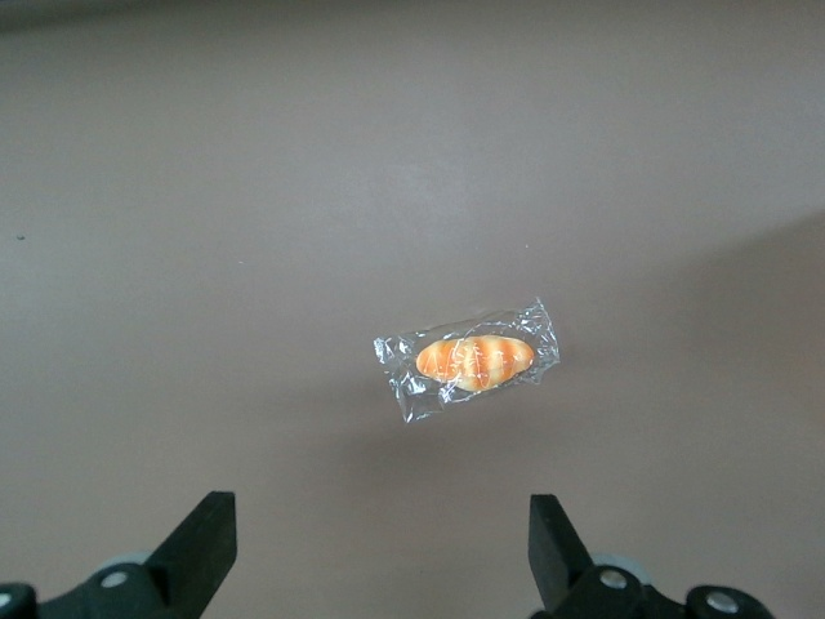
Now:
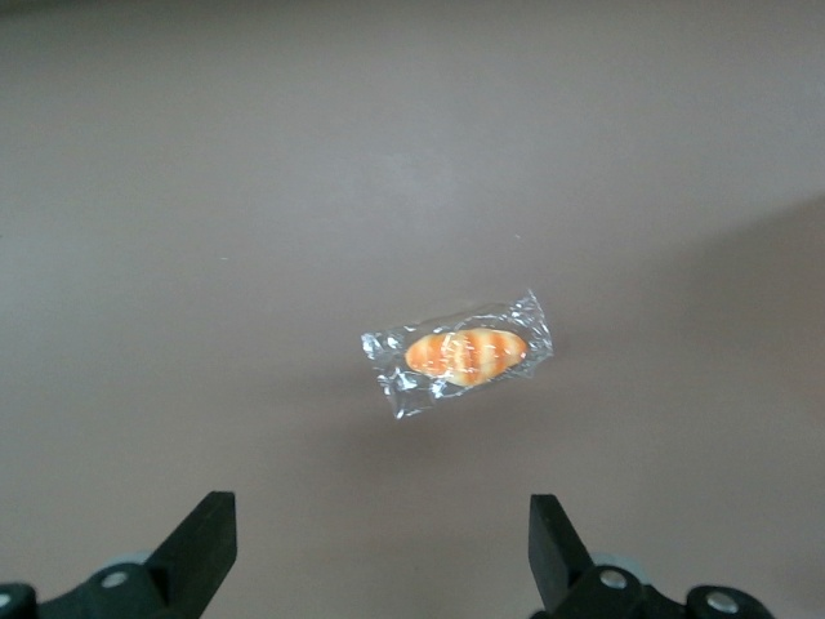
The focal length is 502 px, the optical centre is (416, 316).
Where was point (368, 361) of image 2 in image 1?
[379, 365]
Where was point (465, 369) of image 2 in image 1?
[474, 374]
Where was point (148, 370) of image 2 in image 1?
[163, 371]
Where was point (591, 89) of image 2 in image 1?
[599, 105]
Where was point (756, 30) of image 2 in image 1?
[758, 52]
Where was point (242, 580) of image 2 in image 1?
[250, 581]
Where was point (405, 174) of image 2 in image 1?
[418, 184]
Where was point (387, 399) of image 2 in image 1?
[397, 402]
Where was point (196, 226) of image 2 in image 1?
[214, 230]
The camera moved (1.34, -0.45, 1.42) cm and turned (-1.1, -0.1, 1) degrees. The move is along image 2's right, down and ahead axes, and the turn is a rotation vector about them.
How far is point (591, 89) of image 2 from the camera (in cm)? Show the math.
In image 1: (599, 105)
Lens distortion: small
With the camera's turn undone = (599, 105) rotated by (1.1, 0.1, -1) degrees = (598, 90)
Parallax in x = 598 − 591 = 7 px, too small to triangulate
Depth ≈ 54.7 cm
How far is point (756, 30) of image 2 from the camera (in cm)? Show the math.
In image 1: (758, 52)
Lens distortion: small
With the camera's turn undone = (758, 52) rotated by (1.1, 0.1, -1) degrees = (758, 33)
Parallax in y = 33 − 30 = 3 px, too small to triangulate
Depth ≈ 53.6 cm
